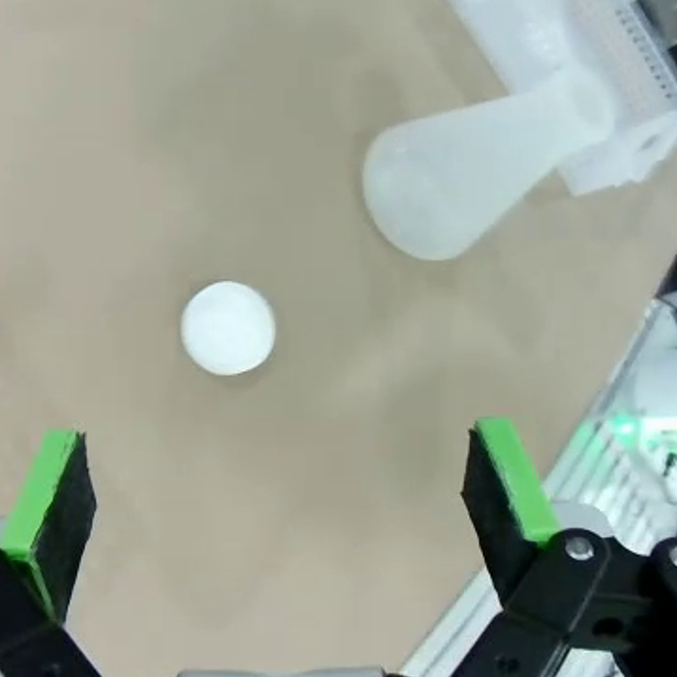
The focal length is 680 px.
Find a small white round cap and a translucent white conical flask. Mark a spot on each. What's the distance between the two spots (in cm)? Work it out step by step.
Small white round cap: at (227, 325), depth ≈ 38.4 cm
Translucent white conical flask: at (481, 165), depth ≈ 41.7 cm
Difference in the image plane ≈ 18.5 cm
Depth difference = 41.7 - 38.4 = 3.3 cm
Total distance = sqrt(difference in the image plane^2 + depth difference^2) = sqrt(18.5^2 + 3.3^2) = 18.8 cm
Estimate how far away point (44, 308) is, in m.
0.343
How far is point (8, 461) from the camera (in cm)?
31.1
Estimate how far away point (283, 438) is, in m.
0.391
